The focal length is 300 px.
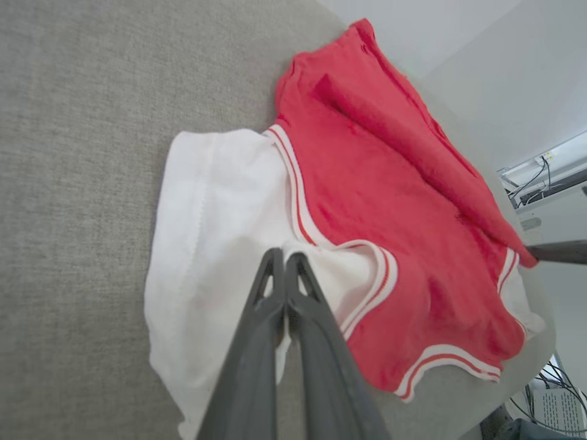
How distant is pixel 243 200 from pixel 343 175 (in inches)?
3.48

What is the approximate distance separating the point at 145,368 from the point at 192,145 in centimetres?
9.2

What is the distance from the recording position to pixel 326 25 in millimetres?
266

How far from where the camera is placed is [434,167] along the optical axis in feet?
0.86

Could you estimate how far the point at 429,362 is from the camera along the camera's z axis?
0.20m

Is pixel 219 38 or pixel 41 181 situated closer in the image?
pixel 41 181

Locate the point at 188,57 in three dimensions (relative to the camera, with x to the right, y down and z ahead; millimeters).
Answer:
(-58, -90, 162)

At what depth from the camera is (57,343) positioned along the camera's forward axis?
99mm

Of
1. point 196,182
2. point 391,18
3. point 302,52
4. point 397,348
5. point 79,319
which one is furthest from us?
point 391,18

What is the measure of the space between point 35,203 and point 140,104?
0.06 metres

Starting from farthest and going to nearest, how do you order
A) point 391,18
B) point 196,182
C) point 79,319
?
point 391,18 > point 196,182 > point 79,319

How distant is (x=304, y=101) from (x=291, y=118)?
0.074ft

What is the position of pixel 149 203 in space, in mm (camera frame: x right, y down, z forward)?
(-61, -7, 126)

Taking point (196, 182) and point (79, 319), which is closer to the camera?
point (79, 319)

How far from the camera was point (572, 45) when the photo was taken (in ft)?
2.38

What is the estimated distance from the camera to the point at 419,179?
10.30 inches

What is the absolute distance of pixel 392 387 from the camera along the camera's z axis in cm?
17.2

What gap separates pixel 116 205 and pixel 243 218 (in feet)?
0.17

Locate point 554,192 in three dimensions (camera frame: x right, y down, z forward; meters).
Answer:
(1.090, -0.116, 1.257)

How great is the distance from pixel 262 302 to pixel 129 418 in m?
0.08

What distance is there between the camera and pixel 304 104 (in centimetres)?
19.9

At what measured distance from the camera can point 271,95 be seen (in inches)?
7.46
